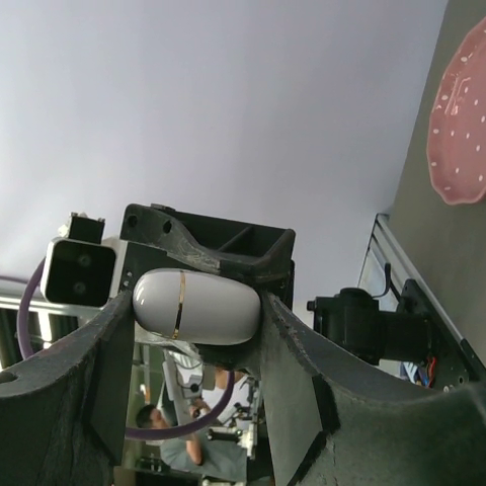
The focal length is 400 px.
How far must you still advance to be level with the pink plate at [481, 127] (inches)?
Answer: Approx. 11.3 in
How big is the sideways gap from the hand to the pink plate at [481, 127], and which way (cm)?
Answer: Right 29.6 cm
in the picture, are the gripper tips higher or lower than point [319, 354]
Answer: Higher
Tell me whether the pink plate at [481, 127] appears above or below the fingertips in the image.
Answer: Above
